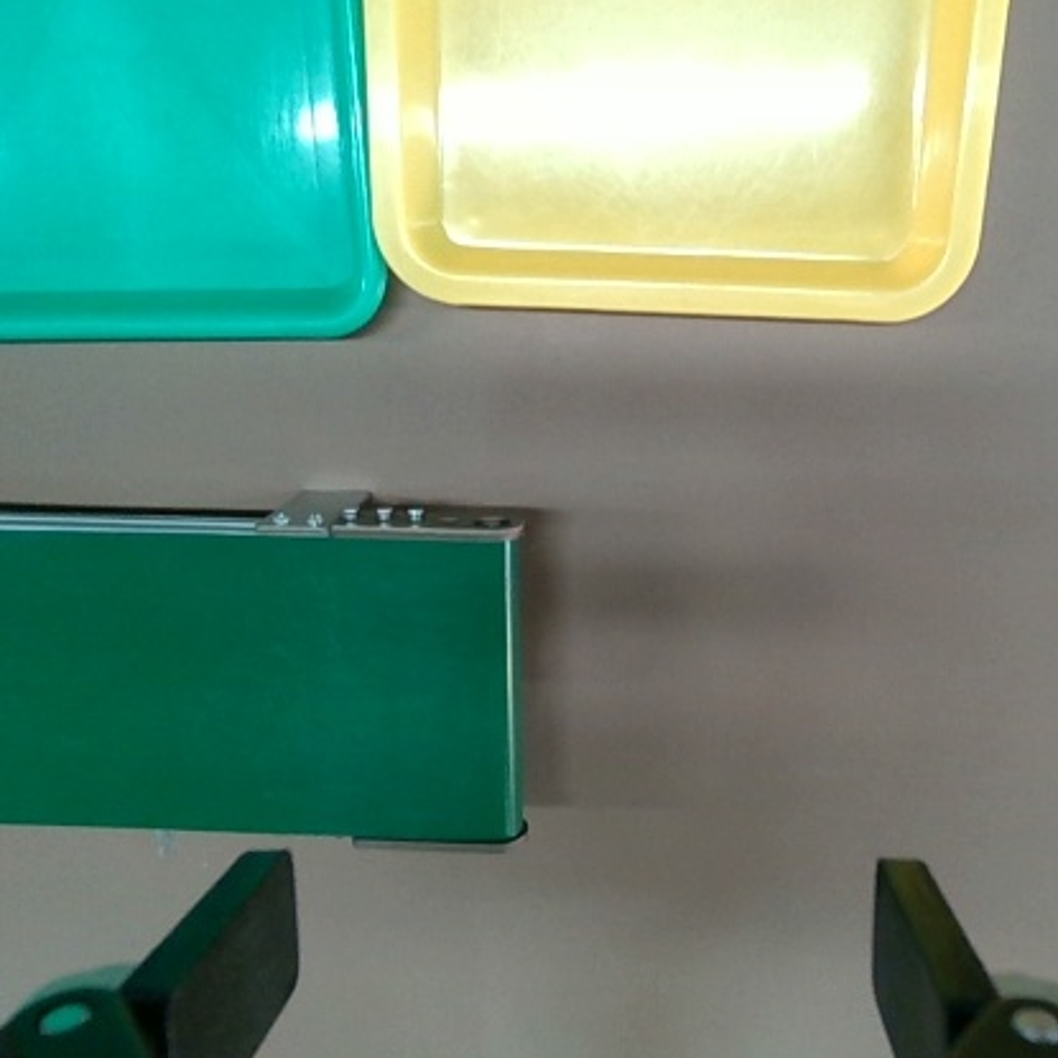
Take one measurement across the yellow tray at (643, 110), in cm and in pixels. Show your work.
Actual size ≈ 26.4 cm
Edges: (370, 114), (992, 114)
Size in pixels = 992 − 370 = 622 px
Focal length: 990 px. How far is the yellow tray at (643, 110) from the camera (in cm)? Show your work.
Distance = focal length × actual size ÷ size in pixels = 990 × 26.4 ÷ 622 = 42.0 cm
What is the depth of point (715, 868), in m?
0.55
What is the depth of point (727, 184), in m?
0.45
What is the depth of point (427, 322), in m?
0.47
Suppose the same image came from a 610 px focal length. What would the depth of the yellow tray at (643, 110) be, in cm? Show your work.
Distance = focal length × actual size ÷ size in pixels = 610 × 26.4 ÷ 622 = 25.9 cm
